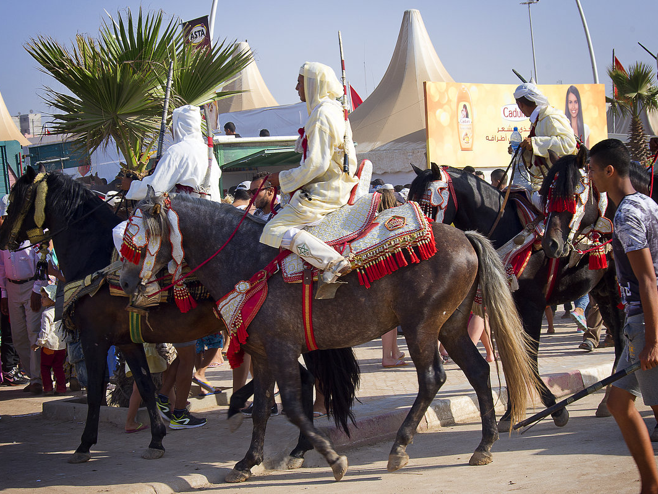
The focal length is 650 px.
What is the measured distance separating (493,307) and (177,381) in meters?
3.03

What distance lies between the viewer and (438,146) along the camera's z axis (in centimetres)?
1995

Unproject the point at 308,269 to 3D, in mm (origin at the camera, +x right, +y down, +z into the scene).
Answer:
(-146, 163, 4674)

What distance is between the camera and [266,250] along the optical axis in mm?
4908

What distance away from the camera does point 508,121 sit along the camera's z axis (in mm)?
21807

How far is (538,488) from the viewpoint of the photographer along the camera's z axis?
418 cm

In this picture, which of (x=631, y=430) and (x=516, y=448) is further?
(x=516, y=448)

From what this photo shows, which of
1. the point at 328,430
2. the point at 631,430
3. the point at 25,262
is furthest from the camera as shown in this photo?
the point at 25,262

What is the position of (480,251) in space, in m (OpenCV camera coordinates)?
(1.15, 0.04, 4.92)

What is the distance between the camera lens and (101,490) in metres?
4.49

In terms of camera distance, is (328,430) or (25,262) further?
(25,262)

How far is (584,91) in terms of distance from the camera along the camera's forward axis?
77.5 ft

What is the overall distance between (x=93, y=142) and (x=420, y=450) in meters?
5.64

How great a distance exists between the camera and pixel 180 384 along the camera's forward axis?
6058 millimetres

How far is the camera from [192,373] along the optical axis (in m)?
6.11

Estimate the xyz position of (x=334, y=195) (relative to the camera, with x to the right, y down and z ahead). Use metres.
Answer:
(0.04, -0.39, 4.91)

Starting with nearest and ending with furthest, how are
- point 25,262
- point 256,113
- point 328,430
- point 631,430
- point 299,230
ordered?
point 631,430
point 299,230
point 328,430
point 25,262
point 256,113

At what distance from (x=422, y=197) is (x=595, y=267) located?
1660 millimetres

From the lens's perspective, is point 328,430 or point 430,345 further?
point 328,430

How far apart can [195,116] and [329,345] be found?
254 cm

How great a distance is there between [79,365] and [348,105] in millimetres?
4464

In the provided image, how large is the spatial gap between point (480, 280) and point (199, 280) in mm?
2263

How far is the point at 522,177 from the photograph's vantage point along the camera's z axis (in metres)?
6.70
